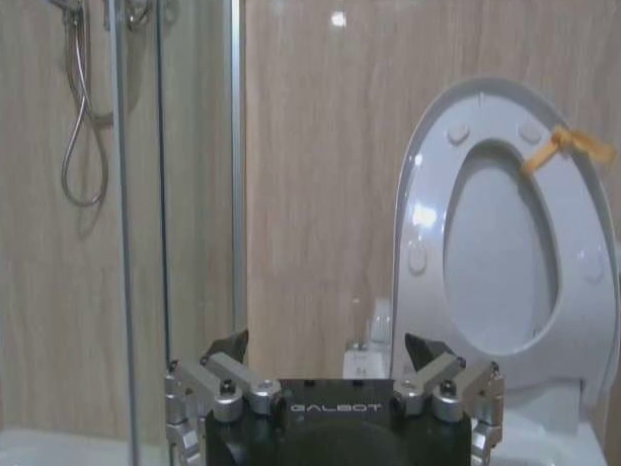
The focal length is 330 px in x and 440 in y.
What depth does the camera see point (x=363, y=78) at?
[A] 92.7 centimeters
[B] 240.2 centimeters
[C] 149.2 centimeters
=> A
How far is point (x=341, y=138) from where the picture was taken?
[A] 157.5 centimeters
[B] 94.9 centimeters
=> B
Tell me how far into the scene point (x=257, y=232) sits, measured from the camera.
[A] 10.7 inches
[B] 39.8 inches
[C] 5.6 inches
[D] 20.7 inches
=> B
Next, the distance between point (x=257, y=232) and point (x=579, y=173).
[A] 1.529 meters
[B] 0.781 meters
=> B
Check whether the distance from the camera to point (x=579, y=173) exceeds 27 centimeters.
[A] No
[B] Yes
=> B
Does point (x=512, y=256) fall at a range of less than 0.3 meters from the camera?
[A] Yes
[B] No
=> B
